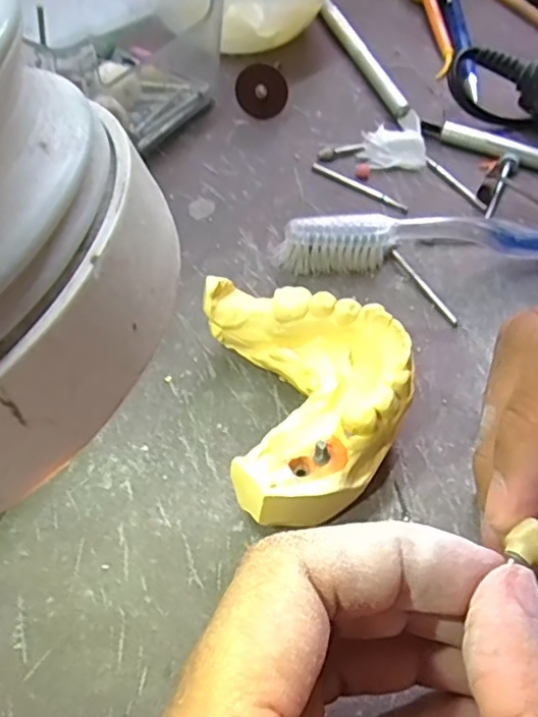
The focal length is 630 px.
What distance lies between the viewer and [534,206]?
0.826 ft

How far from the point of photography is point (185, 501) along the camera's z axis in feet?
0.590

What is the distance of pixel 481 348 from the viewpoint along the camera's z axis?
0.215m

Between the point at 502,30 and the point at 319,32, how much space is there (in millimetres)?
97

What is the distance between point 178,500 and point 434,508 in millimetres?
74

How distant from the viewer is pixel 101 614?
0.161 metres

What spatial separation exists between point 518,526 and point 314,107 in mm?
225

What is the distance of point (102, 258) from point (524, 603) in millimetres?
92

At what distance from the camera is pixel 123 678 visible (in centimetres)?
15.3

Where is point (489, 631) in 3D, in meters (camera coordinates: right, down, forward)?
(0.037, 0.046, 0.105)

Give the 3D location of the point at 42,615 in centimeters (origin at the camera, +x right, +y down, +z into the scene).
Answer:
(-5.8, 6.6, 16.0)

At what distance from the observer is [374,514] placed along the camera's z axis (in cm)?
18.0

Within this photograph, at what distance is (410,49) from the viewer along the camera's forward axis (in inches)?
12.56

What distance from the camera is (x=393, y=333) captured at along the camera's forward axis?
6.82 inches

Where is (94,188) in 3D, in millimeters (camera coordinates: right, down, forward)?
(-18, -18, 66)

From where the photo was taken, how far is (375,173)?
263 mm

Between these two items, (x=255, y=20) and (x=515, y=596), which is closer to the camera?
(x=515, y=596)

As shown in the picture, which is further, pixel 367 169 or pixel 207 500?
pixel 367 169

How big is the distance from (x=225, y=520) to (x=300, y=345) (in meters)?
0.056

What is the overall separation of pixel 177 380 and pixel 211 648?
0.115 metres

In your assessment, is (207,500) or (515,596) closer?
(515,596)

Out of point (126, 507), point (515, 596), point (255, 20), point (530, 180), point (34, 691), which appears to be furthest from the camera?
point (255, 20)

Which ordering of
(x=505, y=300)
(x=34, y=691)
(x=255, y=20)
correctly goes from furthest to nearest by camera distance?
(x=255, y=20), (x=505, y=300), (x=34, y=691)
